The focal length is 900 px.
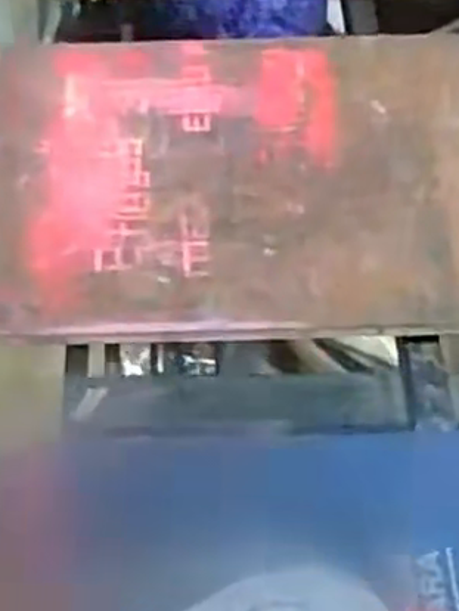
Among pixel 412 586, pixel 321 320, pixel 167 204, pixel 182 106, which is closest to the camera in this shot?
pixel 412 586

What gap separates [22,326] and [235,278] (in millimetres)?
193

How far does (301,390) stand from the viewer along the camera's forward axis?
2.910ft

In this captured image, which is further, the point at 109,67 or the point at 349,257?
the point at 109,67

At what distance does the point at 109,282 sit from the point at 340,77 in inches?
14.18

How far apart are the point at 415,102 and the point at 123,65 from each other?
308 mm

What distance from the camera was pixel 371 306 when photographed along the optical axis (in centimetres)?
79.3

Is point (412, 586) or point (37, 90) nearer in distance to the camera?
point (412, 586)

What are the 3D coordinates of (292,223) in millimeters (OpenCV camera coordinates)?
(59, -75, 869)

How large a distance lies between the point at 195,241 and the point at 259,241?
5.9cm

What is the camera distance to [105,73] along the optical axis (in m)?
0.992

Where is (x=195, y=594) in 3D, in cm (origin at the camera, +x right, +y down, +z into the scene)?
(-2.4, 20.3, 61.7)

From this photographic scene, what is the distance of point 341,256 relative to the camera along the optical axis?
0.834 metres

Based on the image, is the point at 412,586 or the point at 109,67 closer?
the point at 412,586

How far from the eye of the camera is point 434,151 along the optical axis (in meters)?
0.929

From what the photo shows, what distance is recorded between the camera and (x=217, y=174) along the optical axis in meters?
0.912

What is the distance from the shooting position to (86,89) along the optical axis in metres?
0.990

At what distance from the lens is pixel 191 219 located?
87.3 cm

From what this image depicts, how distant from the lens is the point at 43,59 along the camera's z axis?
39.51 inches

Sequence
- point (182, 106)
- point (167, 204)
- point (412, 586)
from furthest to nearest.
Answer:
point (182, 106)
point (167, 204)
point (412, 586)

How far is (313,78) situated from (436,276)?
292 mm

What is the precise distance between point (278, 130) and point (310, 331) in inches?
10.23

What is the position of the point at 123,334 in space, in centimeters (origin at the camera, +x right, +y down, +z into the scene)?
(-9.3, 2.6, 79.2)
